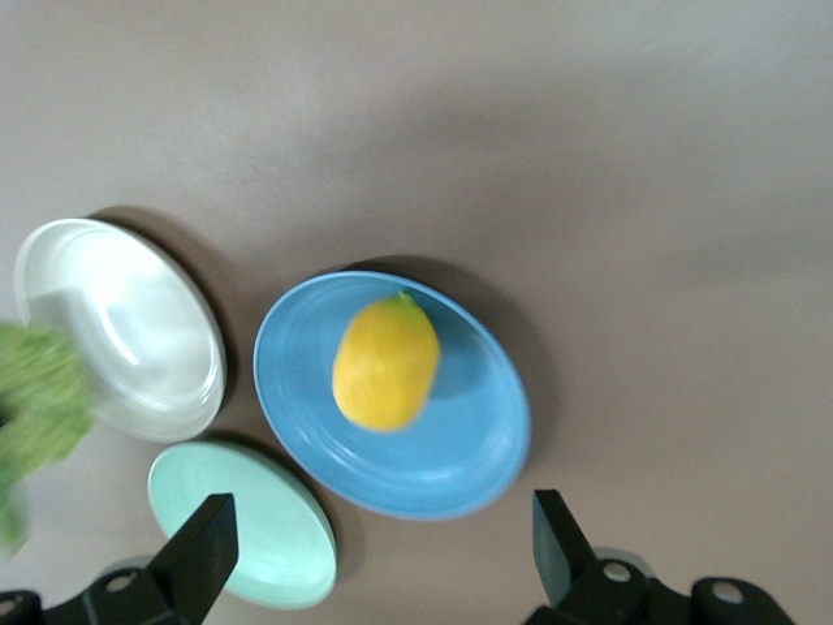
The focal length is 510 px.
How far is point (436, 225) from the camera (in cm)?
30.9
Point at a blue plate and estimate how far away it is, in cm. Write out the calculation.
Pixel: (444, 468)
Endpoints: (277, 303), (507, 487)
Apparent size = √((507 − 277)² + (487 − 303)²) = 295 px
Actual size ≈ 20.0 cm
Depth = focal length × actual size / apparent size = 510 × 20.0 / 295 = 34.6 cm
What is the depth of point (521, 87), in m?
0.261
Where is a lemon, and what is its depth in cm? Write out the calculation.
Pixel: (385, 363)
Endpoints: (365, 426), (408, 296)
Apparent size = √((408 − 365)² + (426 − 296)²) = 137 px
Actual size ≈ 8.3 cm
Depth = focal length × actual size / apparent size = 510 × 8.3 / 137 = 30.9 cm
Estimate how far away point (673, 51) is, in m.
0.233
